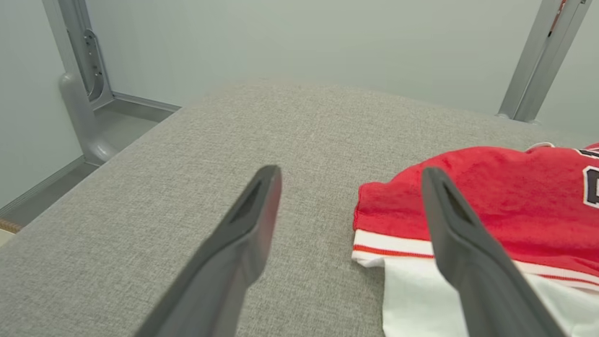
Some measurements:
A string stretched from pixel x=258, y=190 to pixel x=512, y=125 would measure 376 mm.
Out of pixel x=258, y=190 and pixel x=460, y=95, closest to the camera is pixel x=258, y=190.
Depth-wise, pixel x=512, y=125 exceeds pixel x=548, y=287 by 199 mm.
Going straight from pixel x=42, y=287 to pixel x=406, y=124 covers 309 mm.
By my estimate, pixel x=566, y=213 is 207 mm from the camera.
